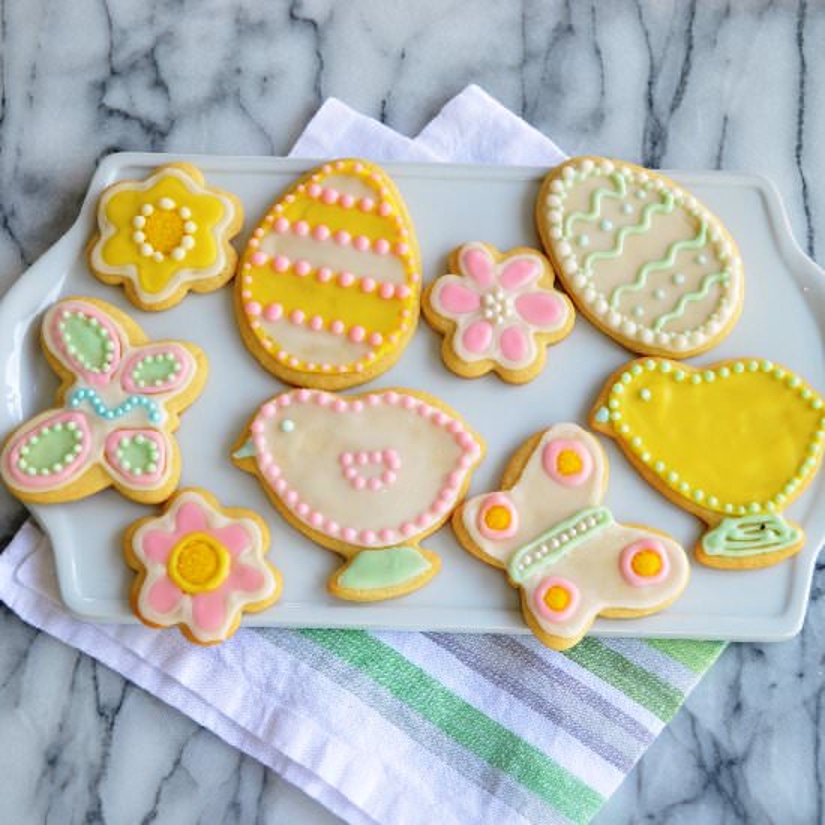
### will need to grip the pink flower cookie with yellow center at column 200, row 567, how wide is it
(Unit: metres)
0.060

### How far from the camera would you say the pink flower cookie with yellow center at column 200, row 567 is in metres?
0.656

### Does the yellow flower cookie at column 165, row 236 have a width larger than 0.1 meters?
no

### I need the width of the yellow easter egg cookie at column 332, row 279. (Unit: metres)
0.068

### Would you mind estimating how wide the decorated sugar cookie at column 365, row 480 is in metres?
0.080

